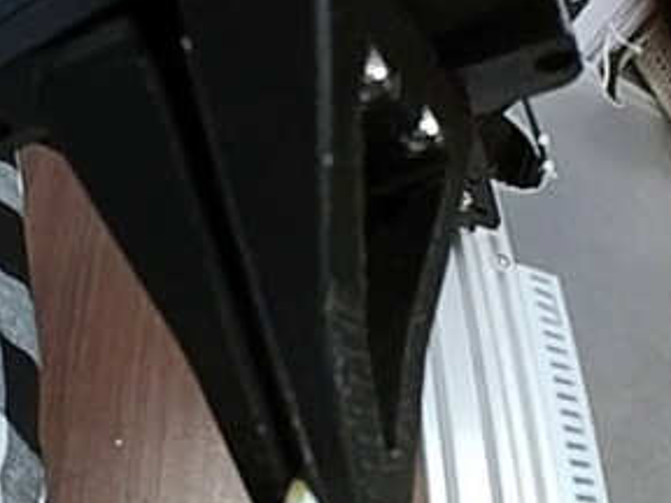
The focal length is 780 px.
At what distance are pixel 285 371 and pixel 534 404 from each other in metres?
0.382

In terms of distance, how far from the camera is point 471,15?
0.124 m

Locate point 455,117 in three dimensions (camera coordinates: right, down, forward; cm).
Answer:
(2.0, -2.2, 13.0)

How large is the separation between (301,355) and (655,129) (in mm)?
769

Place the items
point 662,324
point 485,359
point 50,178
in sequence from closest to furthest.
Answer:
point 50,178 < point 485,359 < point 662,324

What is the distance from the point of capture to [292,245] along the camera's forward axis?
0.092m

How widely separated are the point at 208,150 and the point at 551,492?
14.63 inches

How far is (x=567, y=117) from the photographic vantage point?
684 millimetres

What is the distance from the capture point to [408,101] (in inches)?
4.35

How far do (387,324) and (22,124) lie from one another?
0.215 ft

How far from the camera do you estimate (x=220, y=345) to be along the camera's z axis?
98mm

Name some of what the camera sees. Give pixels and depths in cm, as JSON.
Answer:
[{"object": "slotted metal rail", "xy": [553, 436], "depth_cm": 44.1}]

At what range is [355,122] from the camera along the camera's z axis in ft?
0.311

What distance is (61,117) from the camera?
3.96 inches

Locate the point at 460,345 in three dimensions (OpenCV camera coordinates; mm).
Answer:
(72, 54, 447)

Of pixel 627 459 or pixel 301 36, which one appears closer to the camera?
pixel 301 36

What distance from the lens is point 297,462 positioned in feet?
0.323

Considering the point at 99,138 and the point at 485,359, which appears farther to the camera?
the point at 485,359
